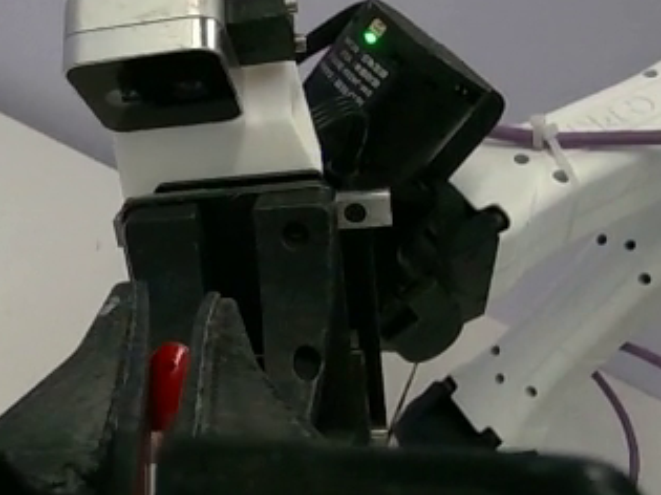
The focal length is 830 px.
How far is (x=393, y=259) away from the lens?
0.346 m

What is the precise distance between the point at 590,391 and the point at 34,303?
0.556m

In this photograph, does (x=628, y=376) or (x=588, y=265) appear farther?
(x=628, y=376)

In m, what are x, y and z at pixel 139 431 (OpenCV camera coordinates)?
(-0.020, 0.019, 0.083)

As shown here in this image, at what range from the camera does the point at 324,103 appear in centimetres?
29.7

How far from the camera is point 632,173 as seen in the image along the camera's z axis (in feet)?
1.358

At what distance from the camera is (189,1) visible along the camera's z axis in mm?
200

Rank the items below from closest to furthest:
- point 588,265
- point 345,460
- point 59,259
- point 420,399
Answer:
point 345,460
point 588,265
point 420,399
point 59,259

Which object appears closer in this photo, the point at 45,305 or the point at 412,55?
the point at 412,55

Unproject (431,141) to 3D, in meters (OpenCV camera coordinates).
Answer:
(0.035, -0.038, 0.301)

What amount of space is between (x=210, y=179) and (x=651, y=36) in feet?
1.922

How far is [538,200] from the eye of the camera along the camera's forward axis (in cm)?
38.4

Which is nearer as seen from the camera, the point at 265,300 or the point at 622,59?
the point at 265,300

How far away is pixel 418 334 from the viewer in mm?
358

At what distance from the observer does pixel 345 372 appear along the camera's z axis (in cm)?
23.5

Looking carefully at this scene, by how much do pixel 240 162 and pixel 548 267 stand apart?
2.166 ft

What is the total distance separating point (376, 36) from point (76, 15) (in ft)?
0.395

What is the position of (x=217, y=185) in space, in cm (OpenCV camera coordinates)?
(-3.3, -1.8, 23.6)

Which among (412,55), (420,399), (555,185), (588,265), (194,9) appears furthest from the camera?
(420,399)

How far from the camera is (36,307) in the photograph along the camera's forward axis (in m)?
0.725

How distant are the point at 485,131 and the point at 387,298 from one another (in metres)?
0.078

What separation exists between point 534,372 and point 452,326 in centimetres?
21.0

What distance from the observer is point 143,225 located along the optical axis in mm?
222
